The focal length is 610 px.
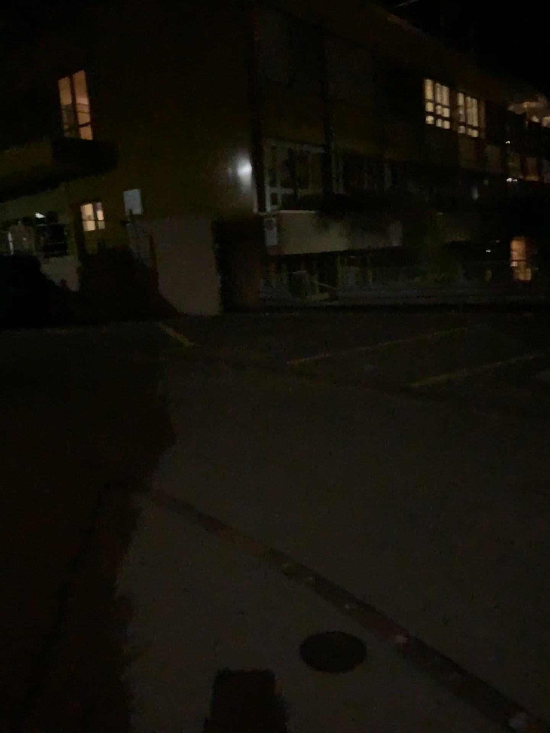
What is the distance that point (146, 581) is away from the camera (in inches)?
120

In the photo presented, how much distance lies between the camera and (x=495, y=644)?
244 cm

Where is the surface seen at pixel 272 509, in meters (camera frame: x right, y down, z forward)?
(-0.01, 0.96, 3.88)

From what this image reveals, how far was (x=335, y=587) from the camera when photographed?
292cm

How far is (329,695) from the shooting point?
2.20 m

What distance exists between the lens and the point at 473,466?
4.42 metres

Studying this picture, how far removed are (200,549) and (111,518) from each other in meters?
0.80

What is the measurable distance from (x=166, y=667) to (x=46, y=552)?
1.36 metres

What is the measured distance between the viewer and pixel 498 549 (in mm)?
3195

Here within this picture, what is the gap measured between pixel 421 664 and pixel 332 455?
2544mm

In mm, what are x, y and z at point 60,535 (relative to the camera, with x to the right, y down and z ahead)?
(-1274, 1057, 3648)

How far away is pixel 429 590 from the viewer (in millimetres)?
2836

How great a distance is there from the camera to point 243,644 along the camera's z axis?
8.20 ft

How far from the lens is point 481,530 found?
3.43 m

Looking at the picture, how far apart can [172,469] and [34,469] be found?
1.10m

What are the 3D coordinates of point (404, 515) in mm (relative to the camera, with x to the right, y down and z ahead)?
(782, 943, 3670)
